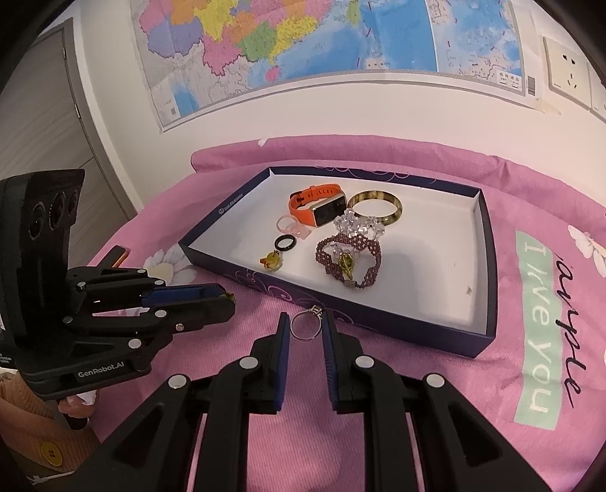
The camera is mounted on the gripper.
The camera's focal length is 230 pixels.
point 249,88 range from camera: 353 millimeters
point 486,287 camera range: 134 millimeters
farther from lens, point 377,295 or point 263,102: point 263,102
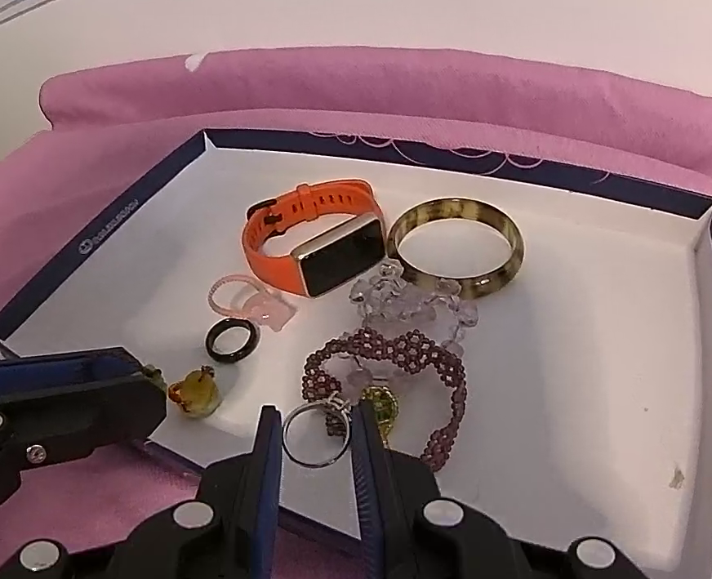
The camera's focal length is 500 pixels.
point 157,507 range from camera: 152 millimeters
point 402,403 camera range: 169 millimeters
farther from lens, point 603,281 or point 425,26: point 425,26
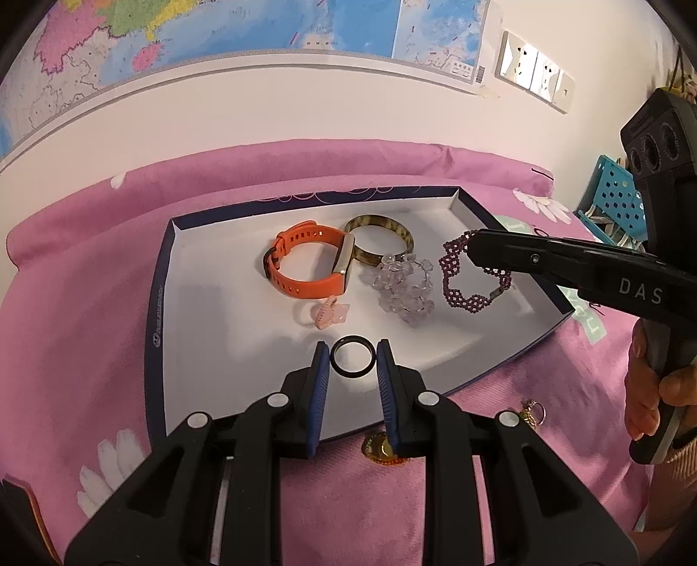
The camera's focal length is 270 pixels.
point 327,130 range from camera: 283 millimeters
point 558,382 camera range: 152 millimeters
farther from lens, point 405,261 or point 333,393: point 405,261
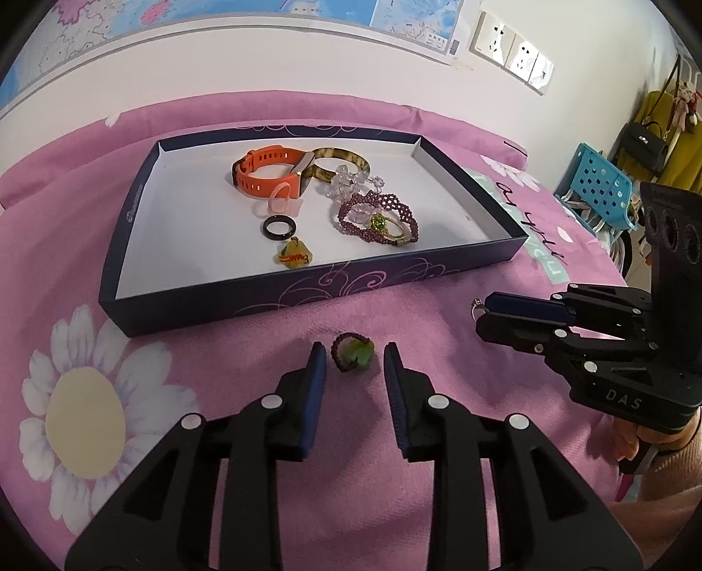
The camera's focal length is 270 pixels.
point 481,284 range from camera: 185 millimeters
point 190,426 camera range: 62 millimeters
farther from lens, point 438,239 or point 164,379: point 438,239
